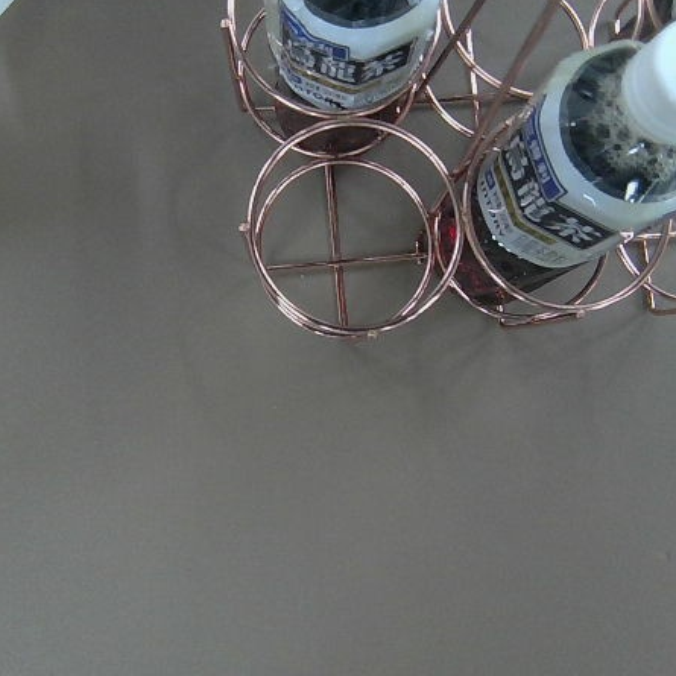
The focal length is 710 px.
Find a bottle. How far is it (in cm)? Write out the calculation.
Pixel: (615, 145)
Edges: (565, 59), (658, 223)
Apparent size = √((658 − 565)² + (223 − 59)²) = 189 px
Real size ≈ 6.0 cm
Distance = focal length × real size / apparent size = 710 × 6.0 / 189 = 22.5 cm
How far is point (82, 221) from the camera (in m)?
0.392
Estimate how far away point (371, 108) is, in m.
0.302
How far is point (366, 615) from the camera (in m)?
0.382
